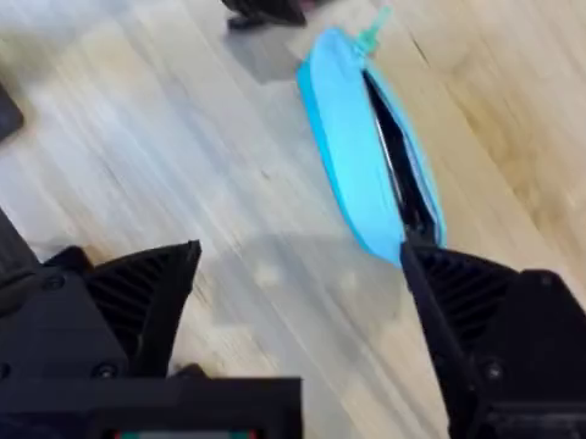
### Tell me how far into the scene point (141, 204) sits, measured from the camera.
45.8 centimetres

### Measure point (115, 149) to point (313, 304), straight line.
25.9 centimetres

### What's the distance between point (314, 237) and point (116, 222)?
20.4 centimetres

